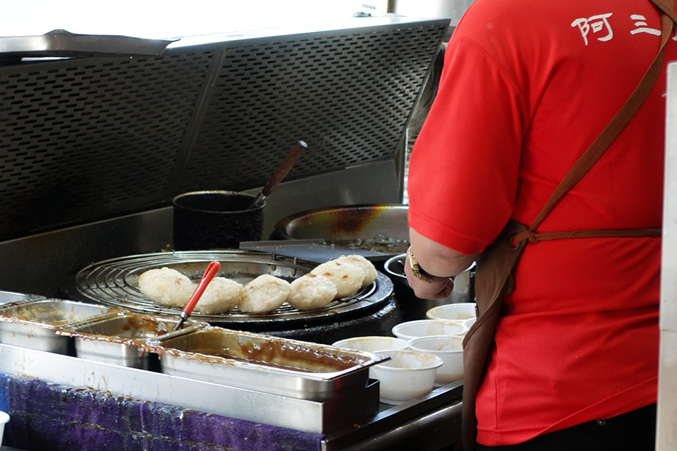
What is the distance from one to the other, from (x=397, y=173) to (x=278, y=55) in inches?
98.0

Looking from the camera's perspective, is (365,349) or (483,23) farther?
(365,349)

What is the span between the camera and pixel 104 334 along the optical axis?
3.77 metres

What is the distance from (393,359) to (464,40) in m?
1.39

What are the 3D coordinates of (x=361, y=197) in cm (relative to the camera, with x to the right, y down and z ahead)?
(12, -15, 784)

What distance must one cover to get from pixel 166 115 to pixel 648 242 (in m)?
3.00

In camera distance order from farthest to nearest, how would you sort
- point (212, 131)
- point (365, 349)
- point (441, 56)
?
point (441, 56) → point (212, 131) → point (365, 349)

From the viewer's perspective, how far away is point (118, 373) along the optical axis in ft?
11.3

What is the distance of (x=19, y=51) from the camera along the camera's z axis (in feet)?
13.4

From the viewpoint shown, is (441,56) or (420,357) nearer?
(420,357)

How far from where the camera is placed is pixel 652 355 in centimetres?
275

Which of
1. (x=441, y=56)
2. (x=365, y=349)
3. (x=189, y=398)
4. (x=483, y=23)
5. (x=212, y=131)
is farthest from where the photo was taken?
(x=441, y=56)

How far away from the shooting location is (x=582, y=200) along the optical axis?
2.68 m

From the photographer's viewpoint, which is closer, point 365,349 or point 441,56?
point 365,349

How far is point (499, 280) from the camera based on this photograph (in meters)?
2.86

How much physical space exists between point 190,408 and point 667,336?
64.9 inches

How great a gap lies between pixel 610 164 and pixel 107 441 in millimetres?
1468

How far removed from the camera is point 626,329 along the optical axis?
2.73 metres

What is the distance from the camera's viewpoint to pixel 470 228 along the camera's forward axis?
8.68 feet

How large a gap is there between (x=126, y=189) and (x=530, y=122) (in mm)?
3315

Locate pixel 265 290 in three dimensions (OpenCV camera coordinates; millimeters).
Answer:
(-207, 184, 4172)

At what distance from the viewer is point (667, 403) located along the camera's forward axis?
189 cm

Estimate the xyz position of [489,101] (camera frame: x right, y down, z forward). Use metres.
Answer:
(0.26, -0.21, 2.55)
